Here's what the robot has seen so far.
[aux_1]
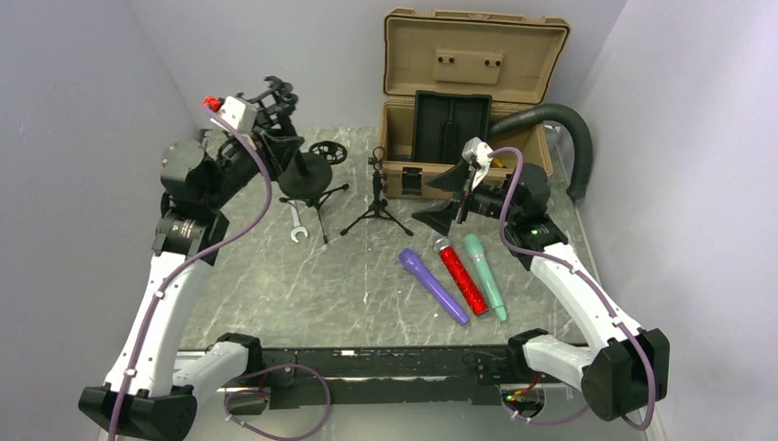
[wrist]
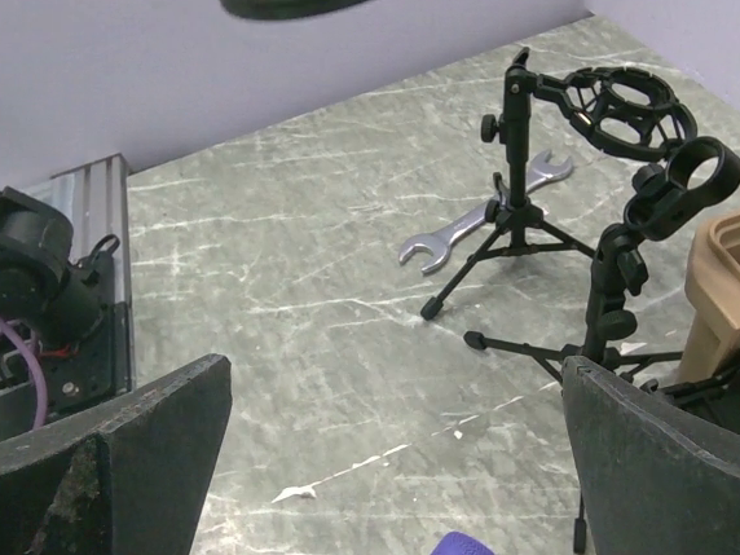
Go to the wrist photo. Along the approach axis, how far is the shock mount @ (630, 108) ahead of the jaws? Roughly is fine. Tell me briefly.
27 cm or so.
